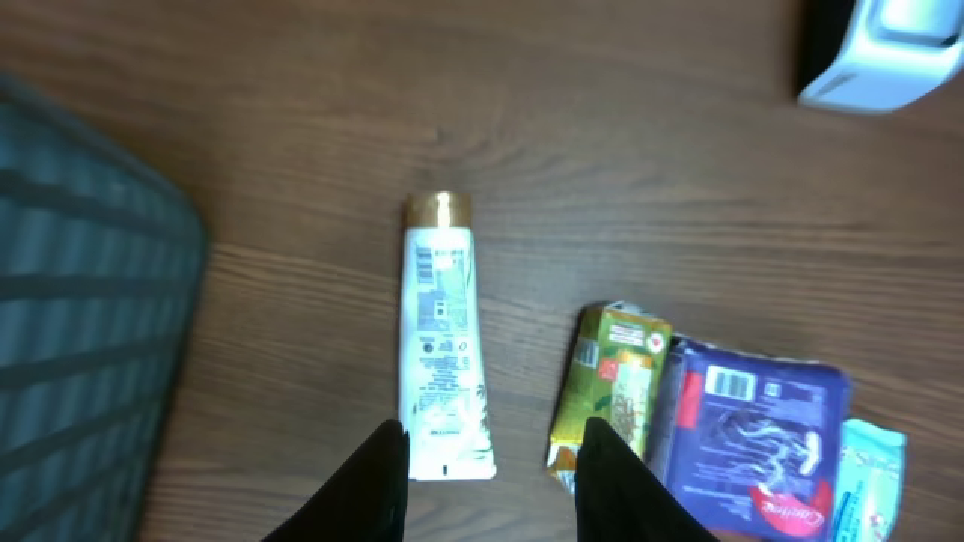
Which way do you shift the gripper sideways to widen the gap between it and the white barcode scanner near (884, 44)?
left
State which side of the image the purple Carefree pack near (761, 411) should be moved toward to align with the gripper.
left
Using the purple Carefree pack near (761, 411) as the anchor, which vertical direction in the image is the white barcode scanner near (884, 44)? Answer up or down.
up
